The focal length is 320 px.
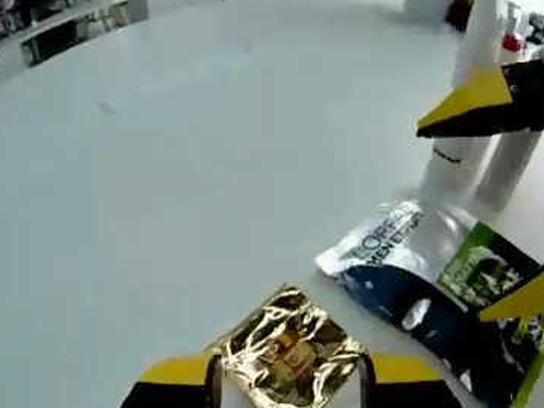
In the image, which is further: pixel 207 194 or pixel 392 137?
pixel 392 137

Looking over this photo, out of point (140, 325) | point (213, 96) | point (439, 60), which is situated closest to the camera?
point (140, 325)

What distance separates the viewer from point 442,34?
25.52 inches

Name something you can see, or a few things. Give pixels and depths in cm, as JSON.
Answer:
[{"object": "silver-and-blue pouch", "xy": [398, 262], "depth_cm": 19.0}, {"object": "round white table", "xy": [143, 148], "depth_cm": 29.6}, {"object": "green pouch", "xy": [488, 270], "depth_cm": 18.0}, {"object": "tall white bottle", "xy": [482, 28], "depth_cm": 14.2}, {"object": "crumpled gold foil packet", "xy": [290, 353], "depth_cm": 15.6}]

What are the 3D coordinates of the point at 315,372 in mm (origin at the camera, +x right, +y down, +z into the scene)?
(22, 86, 148)

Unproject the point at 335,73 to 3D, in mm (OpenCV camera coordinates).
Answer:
(85, -178, 408)

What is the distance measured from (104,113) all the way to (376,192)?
0.34 m

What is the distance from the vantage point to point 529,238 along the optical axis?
0.20m

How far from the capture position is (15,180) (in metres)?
0.28

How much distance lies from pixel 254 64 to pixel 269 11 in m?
0.43

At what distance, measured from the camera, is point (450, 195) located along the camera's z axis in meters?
0.23

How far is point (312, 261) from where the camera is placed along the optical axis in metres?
0.20

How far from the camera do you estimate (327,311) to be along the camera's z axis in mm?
174

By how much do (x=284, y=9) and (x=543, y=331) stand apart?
87.3cm

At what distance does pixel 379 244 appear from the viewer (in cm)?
20.2

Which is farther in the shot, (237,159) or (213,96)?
(213,96)

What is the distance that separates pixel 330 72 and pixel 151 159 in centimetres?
26.9

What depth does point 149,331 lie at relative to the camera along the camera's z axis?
0.17 m
